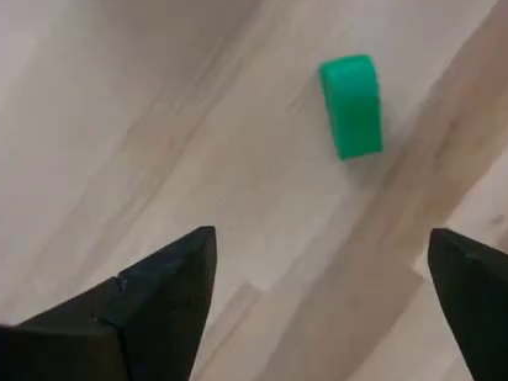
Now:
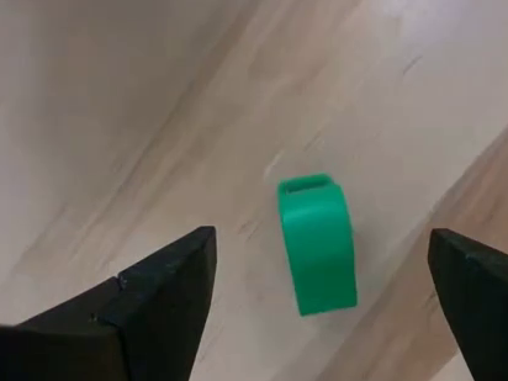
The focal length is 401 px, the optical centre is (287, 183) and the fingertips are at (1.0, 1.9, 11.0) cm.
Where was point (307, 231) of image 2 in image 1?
[346, 78]
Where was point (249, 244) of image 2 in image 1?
[298, 115]
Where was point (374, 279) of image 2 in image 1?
[395, 136]
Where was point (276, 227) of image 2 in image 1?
[319, 96]
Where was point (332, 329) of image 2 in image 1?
[360, 189]
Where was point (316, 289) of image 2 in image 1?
[350, 137]
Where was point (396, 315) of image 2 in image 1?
[411, 172]
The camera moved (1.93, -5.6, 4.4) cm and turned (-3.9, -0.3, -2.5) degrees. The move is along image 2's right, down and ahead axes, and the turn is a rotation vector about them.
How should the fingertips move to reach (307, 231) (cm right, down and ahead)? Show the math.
Match in image 1: (346, 78)
Lens distortion: small
With the camera's turn undone = (346, 78) rotated by (3.9, 0.3, 2.5) degrees = (355, 51)
Disparity in y = 51 - 231 = -180 px
Pixels from centre = 51 - 183 = -132 px
Depth = (focal length * move down - pixels from centre * move ahead) / disparity = (401 * (-5.6) - (-132) * 4.4) / (-180) = (-2245.6 - (-580.8)) / (-180) = -1664.8 / (-180) = 9.2 cm
Right of the camera = (x - centre x) * depth / focal length = (307 - 287) * 9.2 / 401 = 0.5 cm
Down from the camera = (y - centre y) * depth / focal length = (231 - 183) * 9.2 / 401 = 1.1 cm
Offset = (right, down, depth) - fingertips = (0.5, 1.1, 9.2) - (1.0, 1.9, 11.0) = (-0.5, -0.8, -1.8) cm
Between the fingers? maybe
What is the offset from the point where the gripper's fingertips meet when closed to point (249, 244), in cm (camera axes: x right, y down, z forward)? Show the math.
Match in image 1: (298, 115)
Lens distortion: small
With the camera's turn undone = (298, 115) rotated by (3.9, 0.3, 2.5) degrees = (304, 87)
Disparity in y = 87 - 244 = -157 px
Pixels from centre = 87 - 183 = -96 px
Depth = (focal length * move down - pixels from centre * move ahead) / disparity = (401 * (-5.6) - (-96) * 4.4) / (-157) = (-2245.6 - (-422.4)) / (-157) = -1823.2 / (-157) = 11.6 cm
Right of the camera = (x - centre x) * depth / focal length = (249 - 287) * 11.6 / 401 = -1.1 cm
Down from the camera = (y - centre y) * depth / focal length = (244 - 183) * 11.6 / 401 = 1.8 cm
Offset = (right, down, depth) - fingertips = (-1.1, 1.8, 11.6) - (1.0, 1.9, 11.0) = (-2.1, -0.1, 0.6) cm
Between the fingers? maybe
